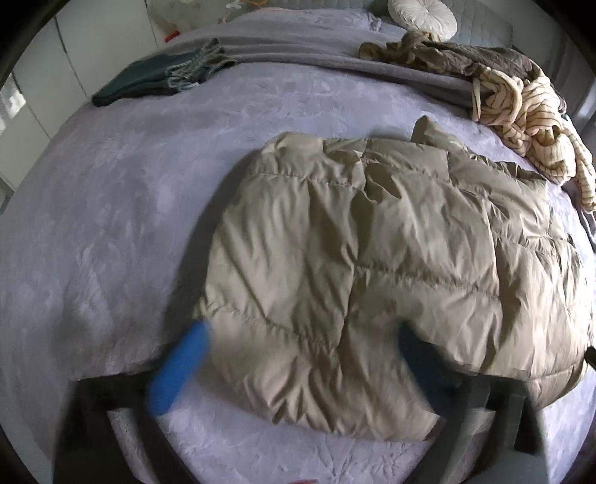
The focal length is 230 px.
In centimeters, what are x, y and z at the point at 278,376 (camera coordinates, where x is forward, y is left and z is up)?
(13.5, 1.4, -8.0)

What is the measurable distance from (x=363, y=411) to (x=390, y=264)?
0.102m

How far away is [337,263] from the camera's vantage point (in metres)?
0.152

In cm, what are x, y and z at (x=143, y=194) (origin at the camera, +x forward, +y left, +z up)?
(20.9, 17.7, 6.6)

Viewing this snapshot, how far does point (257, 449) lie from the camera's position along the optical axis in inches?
4.75

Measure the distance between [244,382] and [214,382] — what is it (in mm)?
29

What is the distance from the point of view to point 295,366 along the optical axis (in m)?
0.136

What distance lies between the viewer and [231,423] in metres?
0.129

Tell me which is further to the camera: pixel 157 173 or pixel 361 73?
pixel 361 73

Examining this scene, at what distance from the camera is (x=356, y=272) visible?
0.149 metres

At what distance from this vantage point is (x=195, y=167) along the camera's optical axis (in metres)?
0.225

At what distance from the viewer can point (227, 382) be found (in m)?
0.135

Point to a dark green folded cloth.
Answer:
(149, 78)

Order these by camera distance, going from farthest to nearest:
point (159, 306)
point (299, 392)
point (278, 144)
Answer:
point (278, 144), point (159, 306), point (299, 392)

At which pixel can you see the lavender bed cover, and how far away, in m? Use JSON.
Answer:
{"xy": [112, 223], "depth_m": 0.194}

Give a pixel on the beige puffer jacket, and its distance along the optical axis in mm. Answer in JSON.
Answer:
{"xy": [373, 242], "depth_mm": 148}

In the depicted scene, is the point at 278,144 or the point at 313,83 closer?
the point at 278,144

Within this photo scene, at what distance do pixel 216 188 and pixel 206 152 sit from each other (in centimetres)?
6.1

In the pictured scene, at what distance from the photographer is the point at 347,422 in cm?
12.1

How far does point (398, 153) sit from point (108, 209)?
326mm
